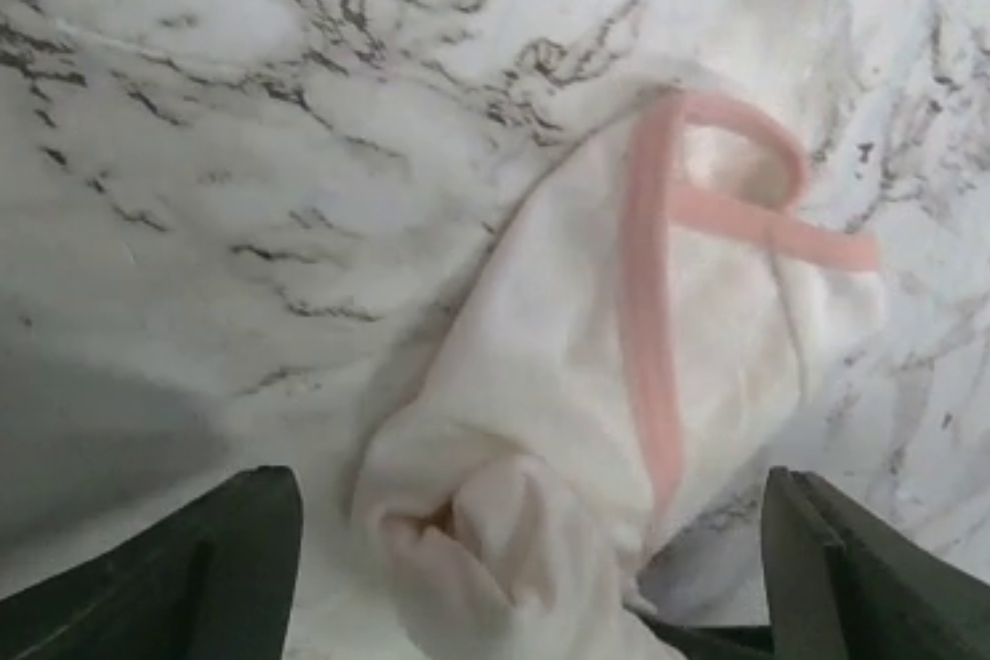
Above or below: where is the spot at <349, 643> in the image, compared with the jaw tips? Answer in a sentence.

In the image, the spot at <349, 643> is below the jaw tips.

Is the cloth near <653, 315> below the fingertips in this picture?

No.

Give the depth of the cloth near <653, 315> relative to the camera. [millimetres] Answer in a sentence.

The cloth near <653, 315> sits about 192 mm away.

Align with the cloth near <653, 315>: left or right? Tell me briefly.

Right!

